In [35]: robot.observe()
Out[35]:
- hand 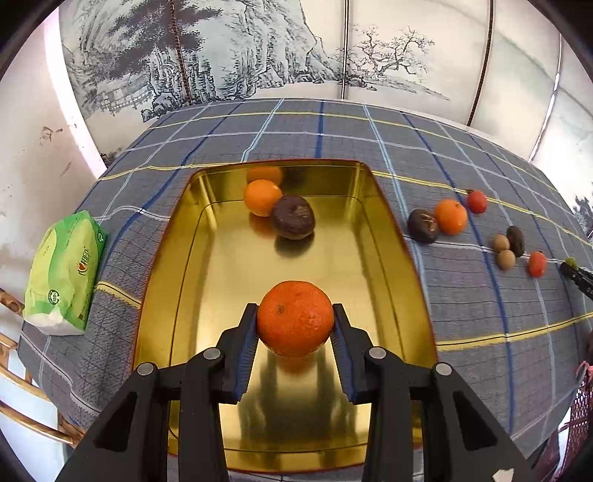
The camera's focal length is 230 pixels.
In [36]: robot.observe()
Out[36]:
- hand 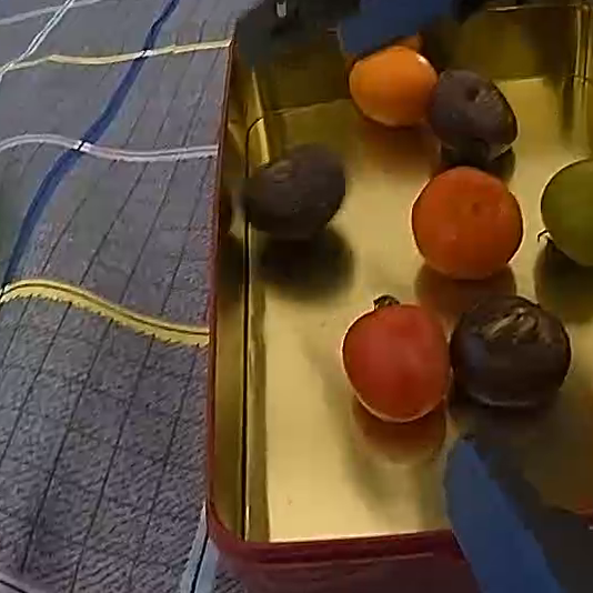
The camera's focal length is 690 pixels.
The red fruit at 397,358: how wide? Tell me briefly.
The span of the red fruit at 397,358 from edge to edge is 3.1 cm.
